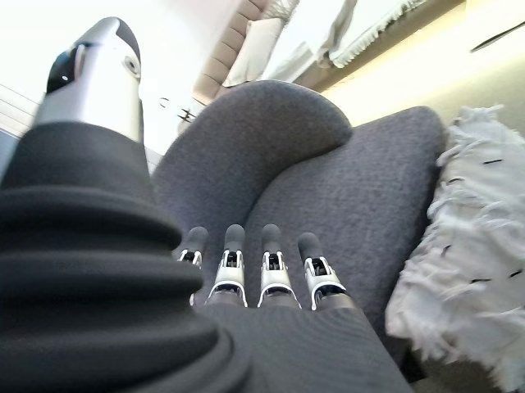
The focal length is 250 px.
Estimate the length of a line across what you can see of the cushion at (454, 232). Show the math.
Actual size ≈ 40.3 cm
Endpoints: (454, 119), (454, 361)
Size in the image = 361 - 119 = 242 px
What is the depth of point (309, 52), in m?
1.61
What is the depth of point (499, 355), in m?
0.35
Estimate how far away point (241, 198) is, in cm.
98.2
